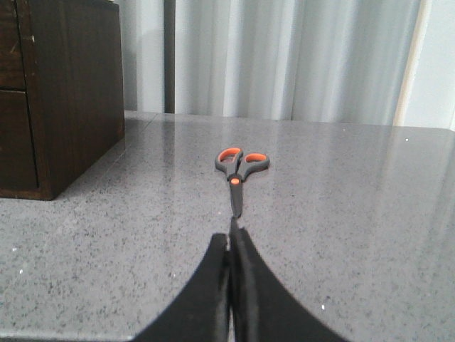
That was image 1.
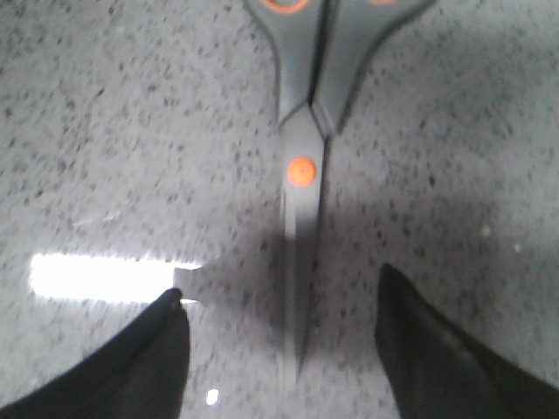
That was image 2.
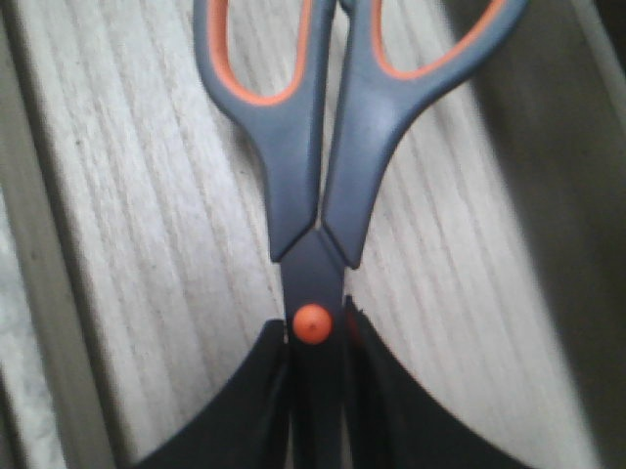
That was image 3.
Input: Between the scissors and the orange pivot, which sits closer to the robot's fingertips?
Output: The orange pivot.
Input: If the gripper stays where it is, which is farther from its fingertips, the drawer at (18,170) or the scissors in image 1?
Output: The scissors.
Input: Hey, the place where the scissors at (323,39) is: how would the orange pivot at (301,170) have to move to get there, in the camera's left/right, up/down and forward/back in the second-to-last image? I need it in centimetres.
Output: Right 0.8 cm, up 4.8 cm, forward 0.2 cm.
